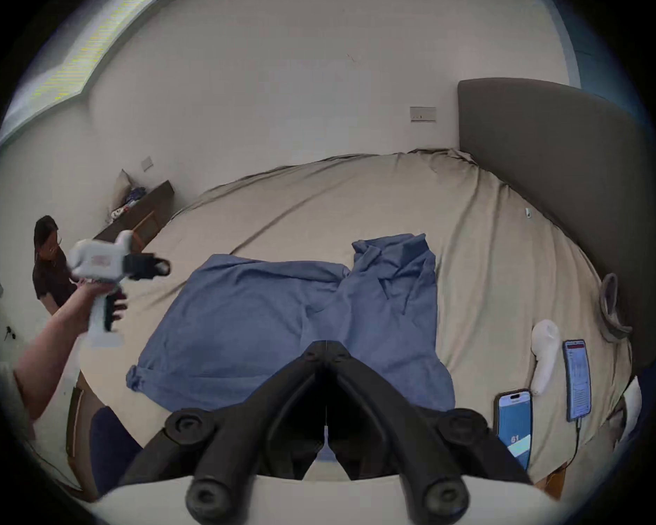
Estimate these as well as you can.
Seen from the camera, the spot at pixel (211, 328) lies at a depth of 364 mm.
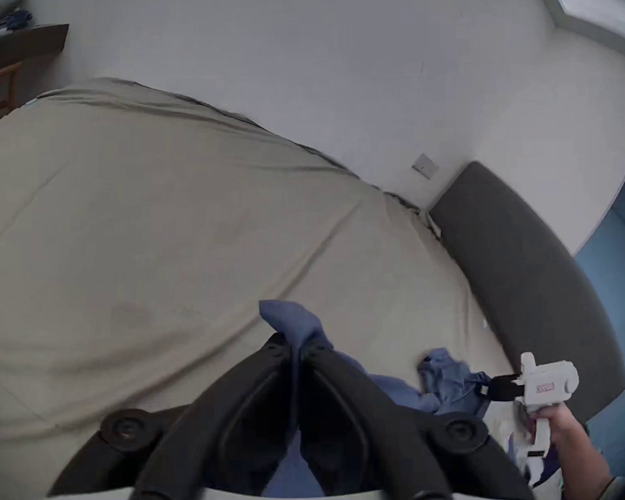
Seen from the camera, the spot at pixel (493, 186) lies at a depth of 1004 mm.
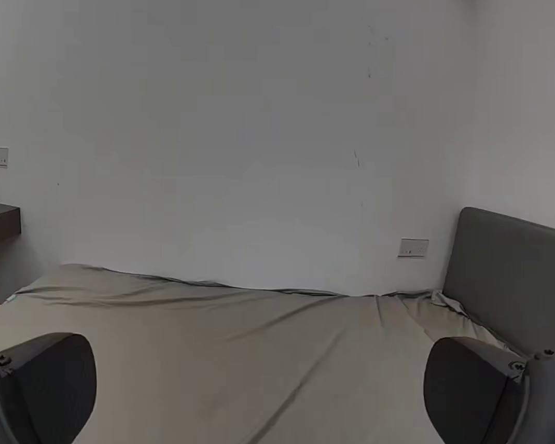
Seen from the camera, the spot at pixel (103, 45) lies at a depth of 999 mm.
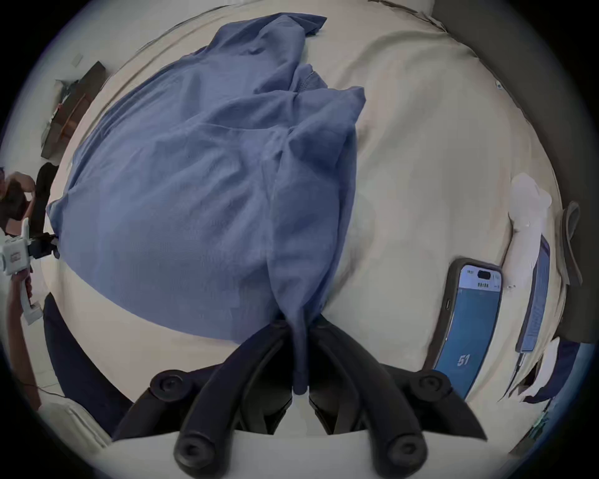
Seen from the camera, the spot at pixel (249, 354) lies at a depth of 65 mm.
